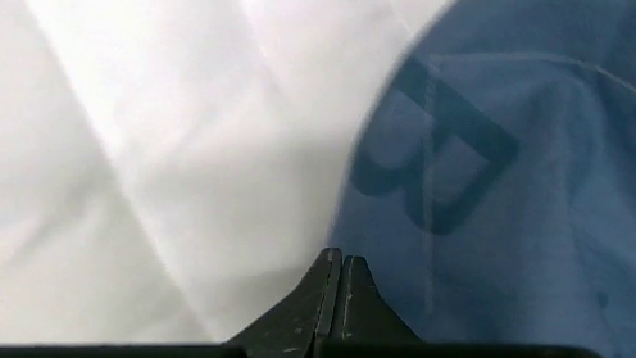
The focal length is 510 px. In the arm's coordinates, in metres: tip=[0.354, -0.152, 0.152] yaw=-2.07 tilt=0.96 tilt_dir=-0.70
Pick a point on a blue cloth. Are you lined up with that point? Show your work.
Blue cloth: pixel (560, 184)
Going straight down, the gripper lands at: (309, 256)
Error right in the image ≈ 0.059 m
Error up in the image ≈ 0.024 m
Image right, in the arm's axes = (cos(yaw), sin(yaw)) = (cos(-2.07), sin(-2.07)) = (-0.479, -0.878)
Image up, in the arm's axes = (-sin(yaw), cos(yaw)) = (0.878, -0.479)
Move = error right · image right + error up · image up = 0.059 · (-0.479, -0.878) + 0.024 · (0.878, -0.479) = (-0.007, -0.063) m
Goal = tip + move = (0.354, -0.152) + (-0.007, -0.063) = (0.347, -0.215) m
Distance to move = √((-0.007)² + (-0.063)²) = 0.063 m
Lined up (within 0.02 m)? 0.063 ≥ 0.02, so no
